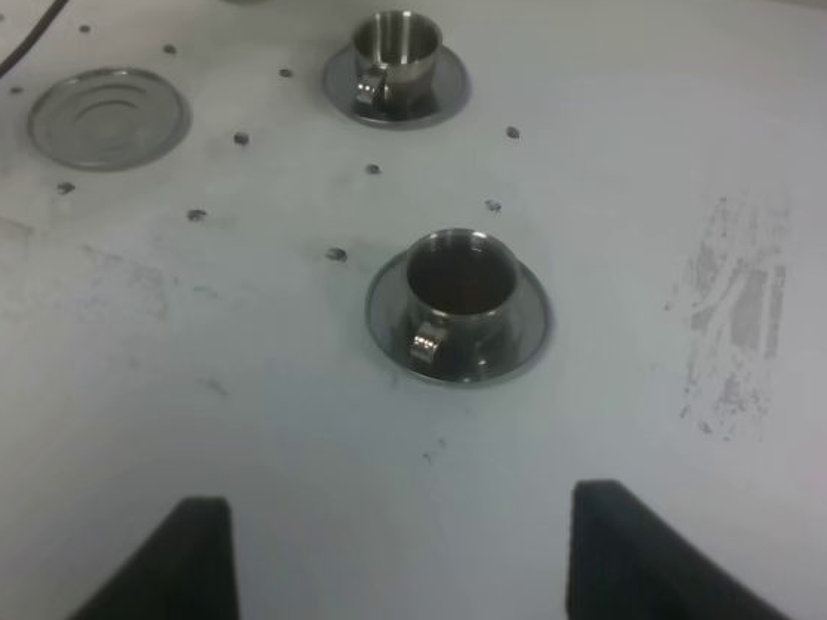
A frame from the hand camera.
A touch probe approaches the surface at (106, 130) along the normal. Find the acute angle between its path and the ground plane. ~90°
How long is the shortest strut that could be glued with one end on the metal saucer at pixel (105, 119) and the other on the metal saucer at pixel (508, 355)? ~6.7 inches
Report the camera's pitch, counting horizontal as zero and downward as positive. ~49°
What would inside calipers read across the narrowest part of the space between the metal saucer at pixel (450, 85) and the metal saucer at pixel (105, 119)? ~3.5 inches
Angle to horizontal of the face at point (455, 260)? ~13°
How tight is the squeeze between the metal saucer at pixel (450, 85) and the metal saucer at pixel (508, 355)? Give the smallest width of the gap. ~4.8 inches
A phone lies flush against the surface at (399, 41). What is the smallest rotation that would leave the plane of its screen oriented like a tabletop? ~51°
